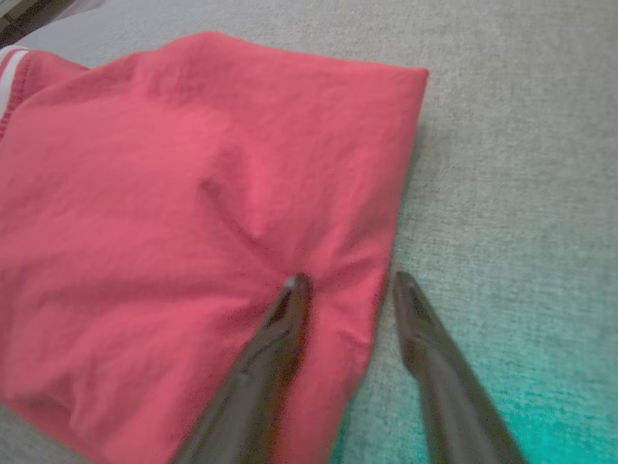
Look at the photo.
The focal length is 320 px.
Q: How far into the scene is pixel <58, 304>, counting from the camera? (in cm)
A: 10.4
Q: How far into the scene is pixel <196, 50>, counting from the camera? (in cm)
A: 13.1
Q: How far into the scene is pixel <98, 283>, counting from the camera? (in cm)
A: 10.2
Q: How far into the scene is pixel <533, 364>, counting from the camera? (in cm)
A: 7.5
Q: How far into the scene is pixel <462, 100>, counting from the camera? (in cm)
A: 12.4
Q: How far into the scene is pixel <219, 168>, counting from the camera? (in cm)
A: 11.1
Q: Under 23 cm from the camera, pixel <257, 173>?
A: Yes.
